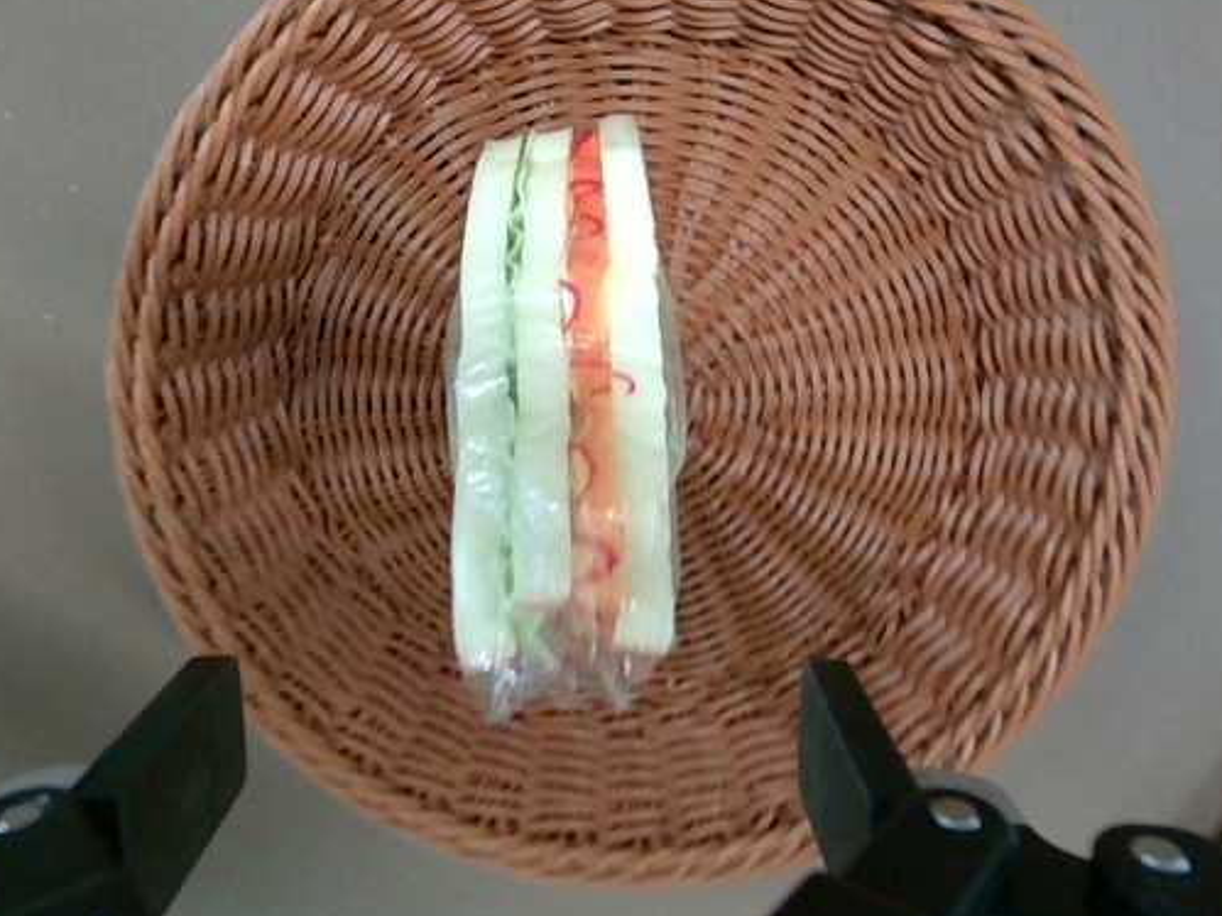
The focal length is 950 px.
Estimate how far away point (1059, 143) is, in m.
0.242
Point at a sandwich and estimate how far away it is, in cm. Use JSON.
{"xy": [564, 407], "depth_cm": 21.5}
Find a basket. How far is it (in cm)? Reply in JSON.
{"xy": [912, 260], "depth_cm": 29.4}
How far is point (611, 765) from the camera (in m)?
0.312
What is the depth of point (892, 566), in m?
0.312
